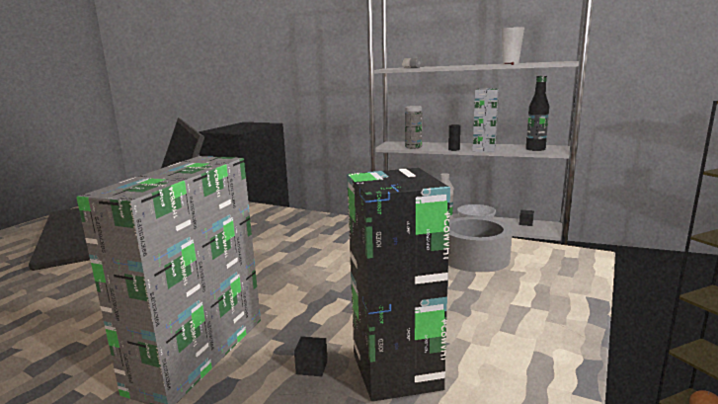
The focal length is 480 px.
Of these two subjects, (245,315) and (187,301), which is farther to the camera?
(245,315)

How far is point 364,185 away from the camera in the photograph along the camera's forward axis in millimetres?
407

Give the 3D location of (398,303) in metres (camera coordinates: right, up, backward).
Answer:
(0.033, -0.087, -0.414)

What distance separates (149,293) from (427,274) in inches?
9.23

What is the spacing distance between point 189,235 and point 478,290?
38.0 cm

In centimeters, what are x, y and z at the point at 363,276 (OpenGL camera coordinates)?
(0.4, -6.4, -41.6)

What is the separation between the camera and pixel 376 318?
41.4cm

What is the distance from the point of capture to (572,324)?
558mm

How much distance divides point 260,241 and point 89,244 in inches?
16.96

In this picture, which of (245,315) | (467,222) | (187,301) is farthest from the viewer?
(467,222)

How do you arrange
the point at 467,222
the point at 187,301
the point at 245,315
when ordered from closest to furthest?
the point at 187,301, the point at 245,315, the point at 467,222

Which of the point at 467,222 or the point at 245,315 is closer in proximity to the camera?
the point at 245,315

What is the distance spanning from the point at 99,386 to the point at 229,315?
0.14 metres

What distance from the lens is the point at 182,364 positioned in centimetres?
44.0

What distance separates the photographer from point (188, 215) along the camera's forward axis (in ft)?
1.43

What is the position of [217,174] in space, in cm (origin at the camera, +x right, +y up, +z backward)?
(-14.1, 2.7, -47.3)

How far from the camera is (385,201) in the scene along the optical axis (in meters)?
0.39

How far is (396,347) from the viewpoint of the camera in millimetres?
427

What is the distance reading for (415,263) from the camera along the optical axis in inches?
16.02

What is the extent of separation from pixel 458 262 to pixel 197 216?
0.39 meters

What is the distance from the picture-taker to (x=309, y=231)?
0.86 m

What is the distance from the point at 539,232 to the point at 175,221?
1446mm
